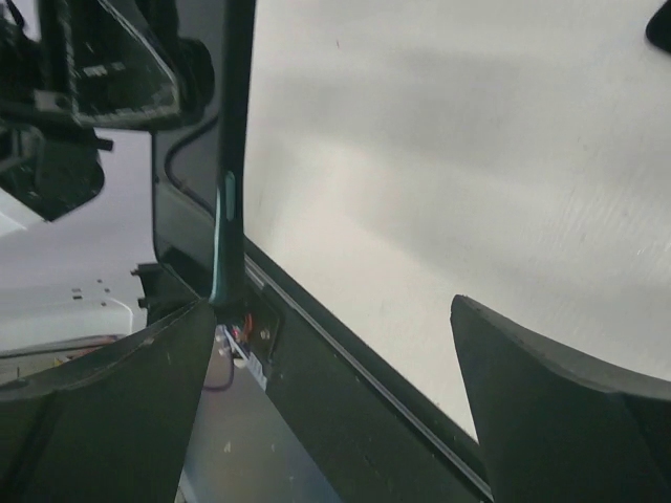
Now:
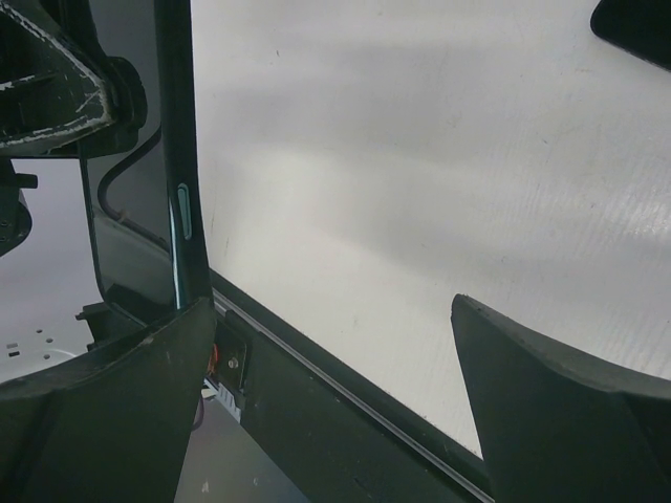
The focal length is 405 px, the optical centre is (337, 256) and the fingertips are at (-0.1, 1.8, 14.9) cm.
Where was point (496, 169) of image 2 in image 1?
[532, 173]
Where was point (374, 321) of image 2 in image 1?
[399, 309]
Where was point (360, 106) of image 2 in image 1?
[408, 106]
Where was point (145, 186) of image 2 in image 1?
[205, 159]
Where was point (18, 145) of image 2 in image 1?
[104, 122]
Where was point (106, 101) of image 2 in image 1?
[177, 92]
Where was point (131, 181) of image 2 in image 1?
[194, 153]
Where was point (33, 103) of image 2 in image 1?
[119, 85]
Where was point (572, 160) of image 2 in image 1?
[610, 168]
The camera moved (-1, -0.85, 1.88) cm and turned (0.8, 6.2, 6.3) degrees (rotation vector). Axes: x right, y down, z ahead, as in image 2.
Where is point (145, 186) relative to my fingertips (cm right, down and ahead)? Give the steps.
Match in image 1: (205, 159)
Lens distortion: small
Corrected for the turn = (205, 159) rotated by (-0.8, -6.2, -6.3) degrees = (145, 179)
Disparity in y = 179 − 186 = -7 px, too small to triangulate
Estimated depth ≈ 15.4 cm
Right of the camera = (x − centre x) × depth / focal length = (145 − 337) × 15.4 / 405 = -7.3 cm
Down from the camera = (y − centre y) × depth / focal length = (186 − 256) × 15.4 / 405 = -2.7 cm
From the fingertips = (right, down, depth) − fingertips = (-7.3, -2.7, 15.4) − (-0.1, 1.8, 14.9) = (-7.2, -4.5, 0.5) cm
Between the fingers? no
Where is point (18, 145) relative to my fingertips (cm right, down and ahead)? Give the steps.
Match in image 1: (104, 122)
Lens distortion: small
Corrected for the turn = (104, 122) rotated by (-0.8, -6.2, -6.3) degrees = (28, 149)
Disparity in x = 28 − 18 = 10 px
Pixels from centre = 28 − 337 = -309 px
Depth = (focal length × move right − pixels from centre × move ahead) / disparity = (405 × (-1) − (-309) × 1.88) / 10 = (-405 − (-580.92)) / 10 = 175.92 / 10 = 17.6 cm
Right of the camera ≈ -14.1 cm
Down from the camera ≈ -4.9 cm
From the fingertips = (right, down, depth) − fingertips = (-14.1, -4.9, 17.6) − (-0.1, 1.8, 14.9) = (-14.0, -6.7, 2.7) cm
Between the fingers? no
